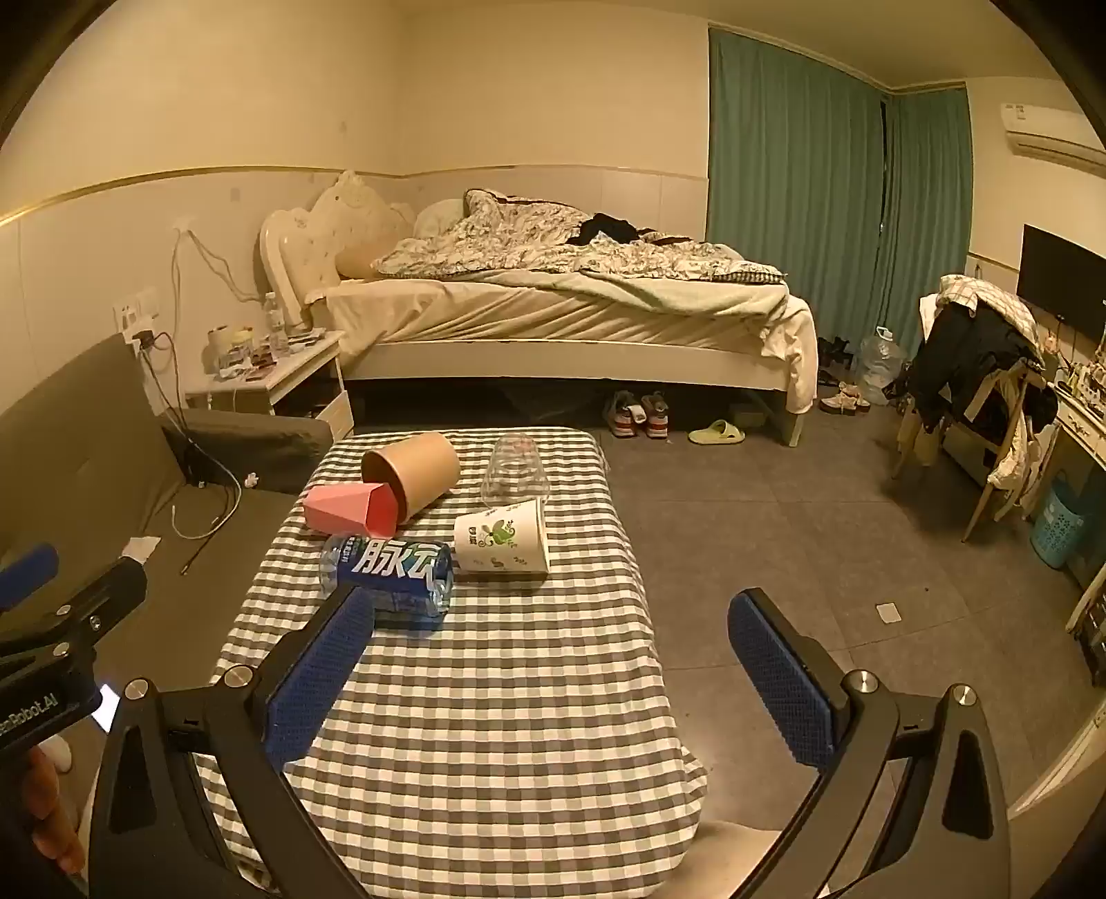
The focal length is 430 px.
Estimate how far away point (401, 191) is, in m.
2.394
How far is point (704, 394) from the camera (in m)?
1.824
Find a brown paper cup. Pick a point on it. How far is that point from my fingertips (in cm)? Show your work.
Where the fingertips would meet: at (556, 581), depth: about 12.9 cm
Brown paper cup: at (420, 466), depth: about 44.0 cm
Forward = object depth - fingertip depth = 44.0 - 12.9 = 31.1 cm
Right of the fingertips: about -14.2 cm
Down from the fingertips: about -3.4 cm
Total distance = sqrt(forward^2 + right^2 + down^2) = sqrt(31.1^2 + (-14.2)^2 + (-3.4)^2) = 34.4 cm
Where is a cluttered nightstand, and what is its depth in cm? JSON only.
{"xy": [316, 397], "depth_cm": 135.6}
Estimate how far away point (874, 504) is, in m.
1.296
